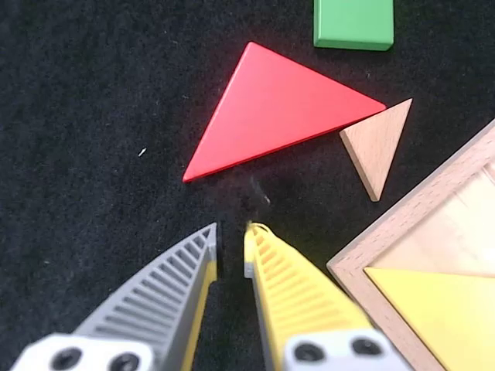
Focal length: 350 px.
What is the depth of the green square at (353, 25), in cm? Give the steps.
Physical span ~ 3.6 cm
Endpoints: (313, 25), (394, 25)
Apparent span = 394 - 313 = 81 px
Depth = focal length * physical span / apparent span = 350 * 3.6 / 81 = 15.6 cm
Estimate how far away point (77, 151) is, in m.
0.152
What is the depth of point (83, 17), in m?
0.158
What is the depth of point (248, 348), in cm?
14.8
